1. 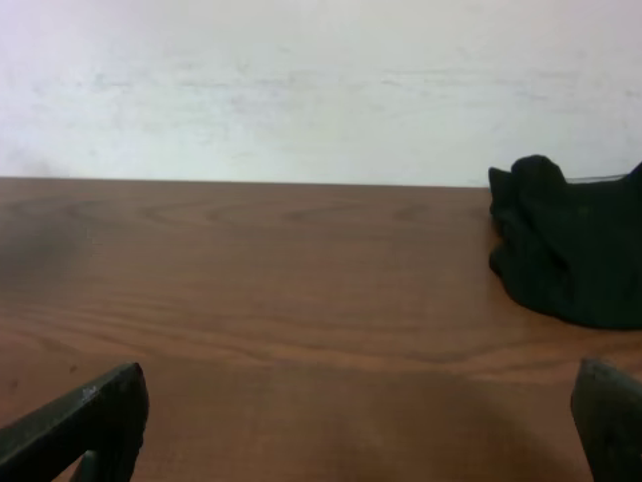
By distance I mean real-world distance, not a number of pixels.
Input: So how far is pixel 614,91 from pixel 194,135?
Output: 0.555 m
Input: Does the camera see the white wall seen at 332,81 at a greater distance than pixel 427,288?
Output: yes
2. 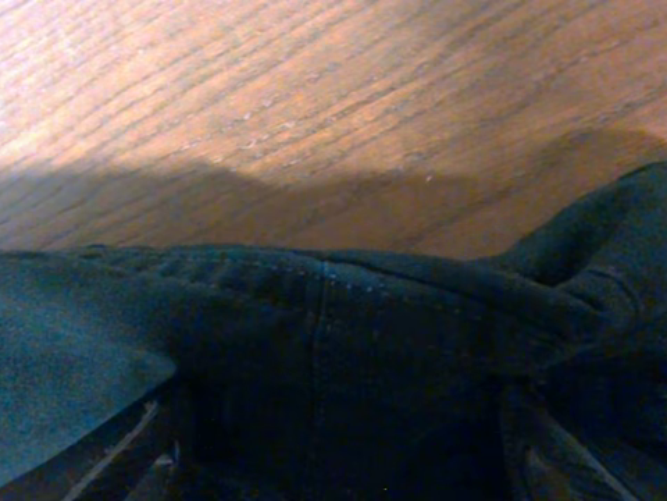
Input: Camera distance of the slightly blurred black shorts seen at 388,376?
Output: 0.099 m
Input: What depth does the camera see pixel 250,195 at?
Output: 0.130 m
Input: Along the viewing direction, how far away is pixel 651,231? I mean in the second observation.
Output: 0.093 m
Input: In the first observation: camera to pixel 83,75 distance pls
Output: 0.623 m
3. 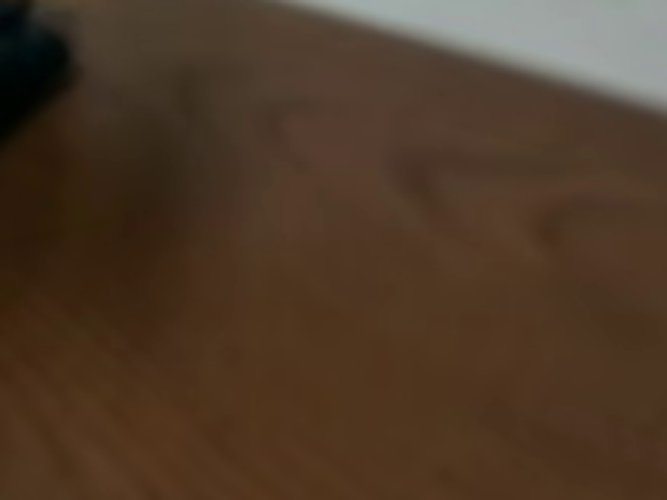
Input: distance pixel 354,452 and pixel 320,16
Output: 0.349 m
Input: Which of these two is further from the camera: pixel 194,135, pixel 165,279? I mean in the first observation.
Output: pixel 194,135
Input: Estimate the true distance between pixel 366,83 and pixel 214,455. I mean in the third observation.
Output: 0.268 m
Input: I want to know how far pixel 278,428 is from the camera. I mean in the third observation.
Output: 0.474 m
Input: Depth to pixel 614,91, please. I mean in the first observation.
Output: 0.497 m
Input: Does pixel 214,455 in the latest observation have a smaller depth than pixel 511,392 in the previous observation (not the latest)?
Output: no
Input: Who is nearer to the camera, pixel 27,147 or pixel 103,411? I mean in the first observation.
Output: pixel 103,411
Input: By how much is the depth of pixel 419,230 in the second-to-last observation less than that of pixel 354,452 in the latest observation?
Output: 0.342 m
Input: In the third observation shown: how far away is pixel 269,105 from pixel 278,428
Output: 0.242 m
